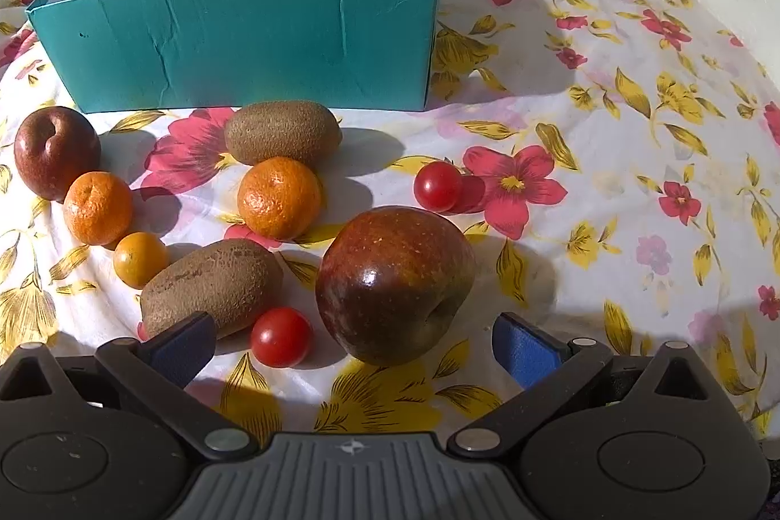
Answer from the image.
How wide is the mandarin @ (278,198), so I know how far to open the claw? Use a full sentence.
Edge to edge, the mandarin @ (278,198) spans 4 centimetres.
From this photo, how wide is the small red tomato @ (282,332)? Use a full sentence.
Measured across, the small red tomato @ (282,332) comes to 3 centimetres.
